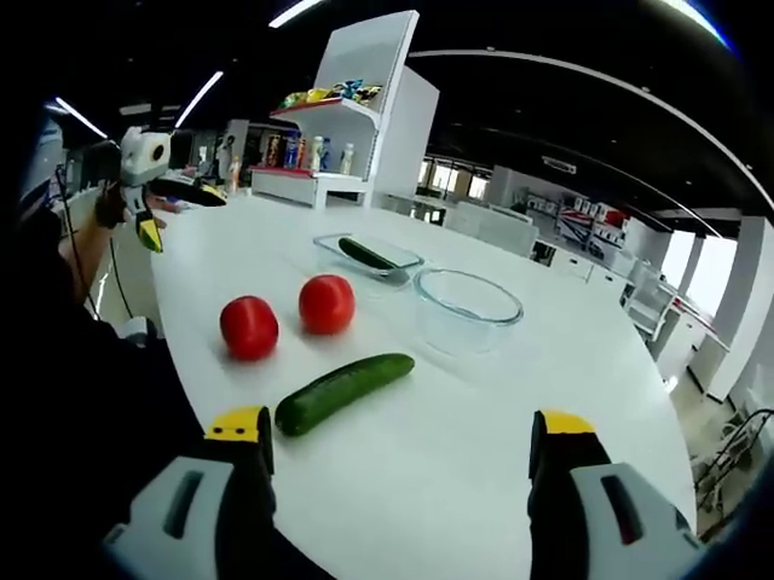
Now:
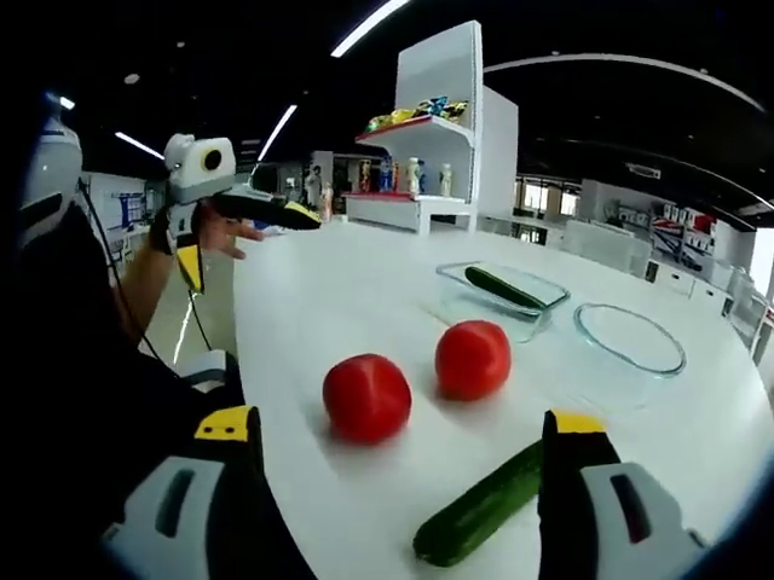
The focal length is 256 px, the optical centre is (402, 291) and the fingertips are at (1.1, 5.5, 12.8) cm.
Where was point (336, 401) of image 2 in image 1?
[227, 328]
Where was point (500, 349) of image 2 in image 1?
[344, 296]
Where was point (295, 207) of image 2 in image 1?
[206, 189]
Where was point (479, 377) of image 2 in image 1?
[328, 316]
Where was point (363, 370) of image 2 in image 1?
[245, 306]
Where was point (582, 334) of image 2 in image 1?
[418, 291]
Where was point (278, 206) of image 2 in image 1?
[197, 188]
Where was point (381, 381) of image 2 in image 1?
[257, 314]
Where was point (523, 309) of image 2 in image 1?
[377, 271]
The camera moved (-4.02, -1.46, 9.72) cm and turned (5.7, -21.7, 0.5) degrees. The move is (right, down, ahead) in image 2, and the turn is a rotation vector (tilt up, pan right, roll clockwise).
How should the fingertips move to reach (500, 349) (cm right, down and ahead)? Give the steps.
Match in image 1: (344, 296)
Lens distortion: too large to triangulate
Depth by eye: about 20.1 cm
Right of the camera: about 8.3 cm
Down from the camera: about 5.0 cm
Offset = (right, down, depth) - fingertips = (8.3, 5.0, 20.1) - (1.1, 5.5, 12.8) = (7.2, -0.5, 7.3) cm
Between the fingers? no
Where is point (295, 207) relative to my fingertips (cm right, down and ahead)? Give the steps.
Match in image 1: (206, 189)
Lens distortion: too large to triangulate
Depth by eye: about 26.6 cm
Right of the camera: about -12.3 cm
Down from the camera: about -9.7 cm
Offset = (right, down, depth) - fingertips = (-12.3, -9.7, 26.6) - (1.1, 5.5, 12.8) = (-13.4, -15.2, 13.8) cm
Between the fingers? no
